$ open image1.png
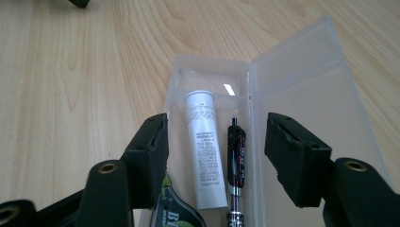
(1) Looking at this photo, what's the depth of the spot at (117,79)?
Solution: Somewhere near 20.2 cm.
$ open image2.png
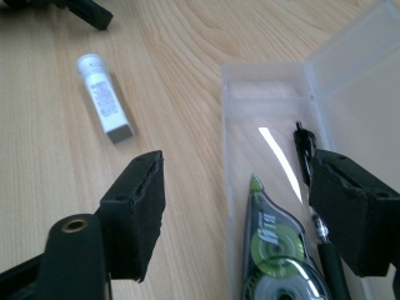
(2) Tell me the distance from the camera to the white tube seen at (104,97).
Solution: That's 22.5 cm.
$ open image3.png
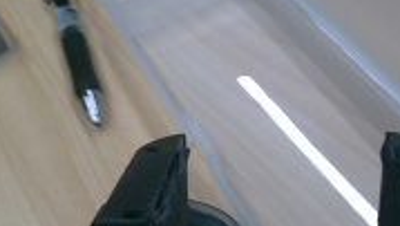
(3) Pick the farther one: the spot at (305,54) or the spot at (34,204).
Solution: The spot at (305,54) is further.
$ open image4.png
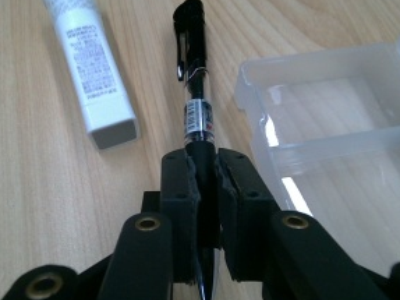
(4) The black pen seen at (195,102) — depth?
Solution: About 11.7 cm.
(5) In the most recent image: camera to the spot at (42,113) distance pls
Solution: About 13.5 cm from the camera.
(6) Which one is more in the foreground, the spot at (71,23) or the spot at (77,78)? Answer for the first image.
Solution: Should be the spot at (77,78).
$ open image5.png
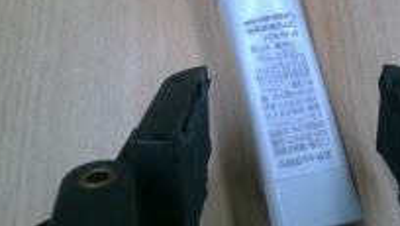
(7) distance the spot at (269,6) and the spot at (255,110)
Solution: I get 2.7 cm.
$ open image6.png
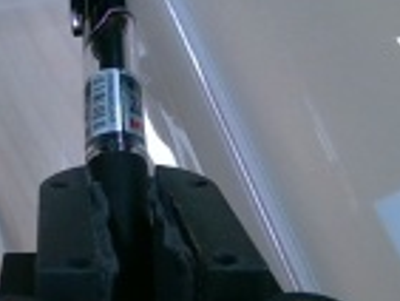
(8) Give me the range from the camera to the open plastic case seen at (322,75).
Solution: That's 21.6 cm.
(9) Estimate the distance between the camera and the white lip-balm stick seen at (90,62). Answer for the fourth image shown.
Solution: I'd say 12.4 cm.
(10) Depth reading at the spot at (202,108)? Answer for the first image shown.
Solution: It's about 16.0 cm away.
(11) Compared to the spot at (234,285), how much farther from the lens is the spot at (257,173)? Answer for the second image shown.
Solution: Roughly 3.7 cm farther from the camera.
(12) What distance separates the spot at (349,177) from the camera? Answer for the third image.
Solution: It's roughly 17.7 cm from the lens.
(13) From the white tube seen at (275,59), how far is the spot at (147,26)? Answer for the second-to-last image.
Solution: Roughly 4.9 cm in a straight line.
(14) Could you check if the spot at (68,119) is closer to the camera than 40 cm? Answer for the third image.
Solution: Yep.
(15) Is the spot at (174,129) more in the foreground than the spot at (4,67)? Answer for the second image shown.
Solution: Yep.
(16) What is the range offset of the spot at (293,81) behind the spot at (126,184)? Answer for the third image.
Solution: 12.6 cm.
